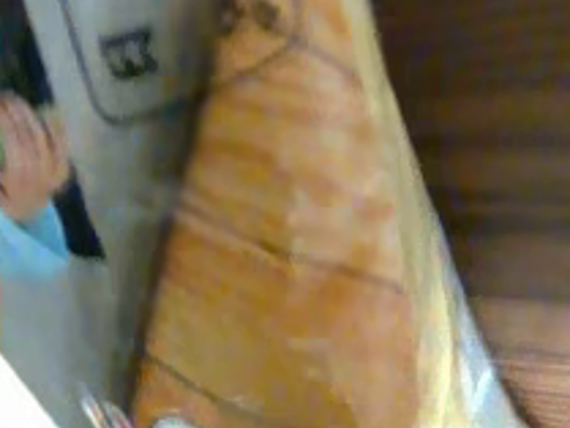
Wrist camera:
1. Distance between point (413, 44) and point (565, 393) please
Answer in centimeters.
My estimate is 4.8 centimeters.
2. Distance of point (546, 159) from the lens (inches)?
Roughly 4.0 inches.
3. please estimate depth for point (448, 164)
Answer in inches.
4.2 inches.
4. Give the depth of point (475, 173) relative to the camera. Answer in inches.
The camera is 4.2 inches from point (475, 173).
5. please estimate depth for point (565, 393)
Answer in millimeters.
It's 117 millimeters away.
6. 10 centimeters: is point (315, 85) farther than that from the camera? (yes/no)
No.
